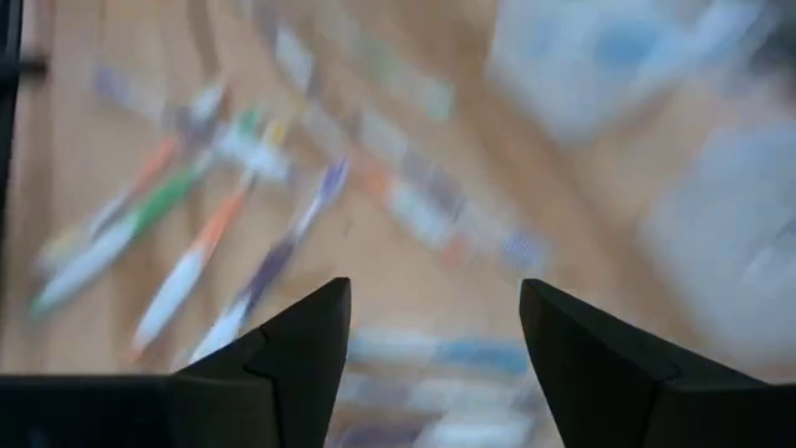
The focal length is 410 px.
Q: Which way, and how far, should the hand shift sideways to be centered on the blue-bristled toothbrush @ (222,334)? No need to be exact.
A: 11 cm to the left
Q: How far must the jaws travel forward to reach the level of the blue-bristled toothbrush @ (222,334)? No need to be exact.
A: about 9 cm
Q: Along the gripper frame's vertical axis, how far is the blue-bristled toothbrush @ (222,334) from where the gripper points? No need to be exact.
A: 8 cm down
